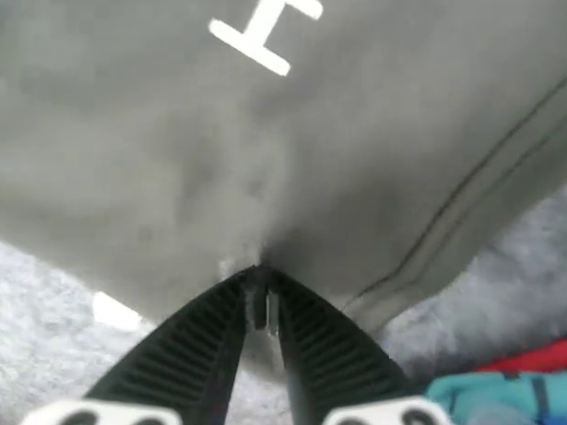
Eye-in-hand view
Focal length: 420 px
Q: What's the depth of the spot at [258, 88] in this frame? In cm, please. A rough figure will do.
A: about 11 cm
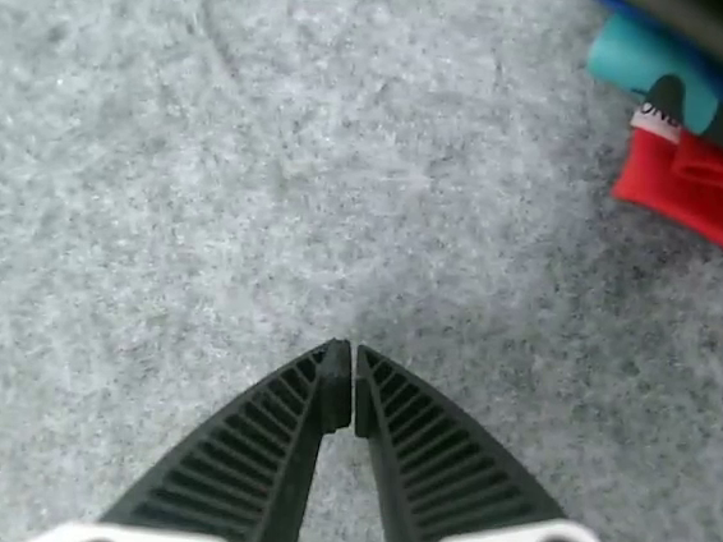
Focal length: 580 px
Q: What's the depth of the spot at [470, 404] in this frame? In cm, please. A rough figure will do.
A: about 14 cm
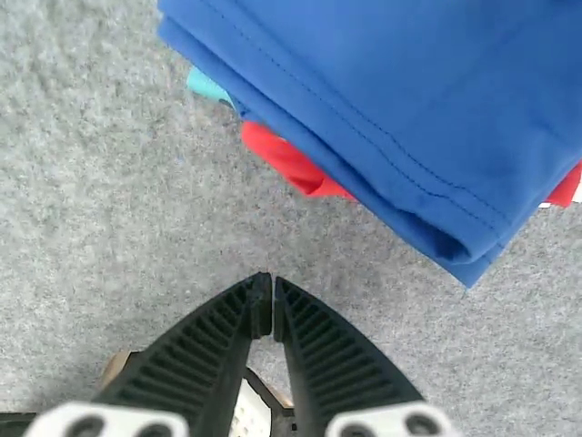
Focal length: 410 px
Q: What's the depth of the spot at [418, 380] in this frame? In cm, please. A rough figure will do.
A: about 27 cm
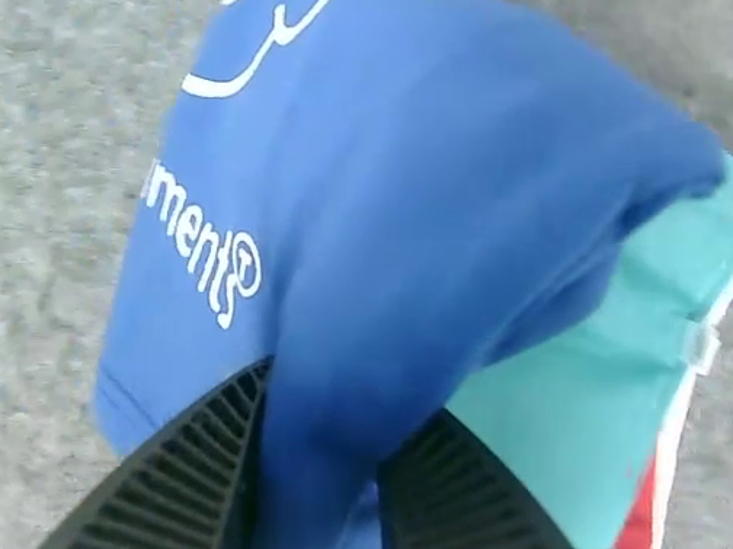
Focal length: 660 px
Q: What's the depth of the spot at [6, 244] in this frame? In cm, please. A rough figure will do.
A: about 25 cm
